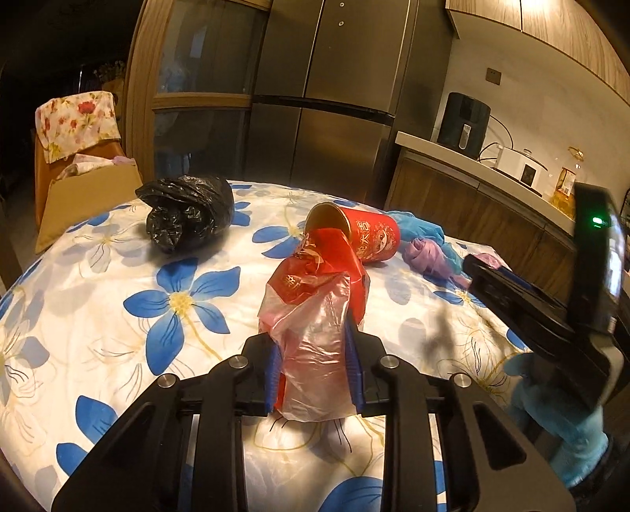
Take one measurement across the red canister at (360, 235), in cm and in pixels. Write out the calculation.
Actual size ≈ 10.2 cm
Opposite edges: (306, 222), (398, 244)
Apparent size = √((398 − 306)² + (244 − 222)²) = 95 px
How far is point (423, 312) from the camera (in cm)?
21.5
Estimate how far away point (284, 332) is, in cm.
10.0
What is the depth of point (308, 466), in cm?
9.3
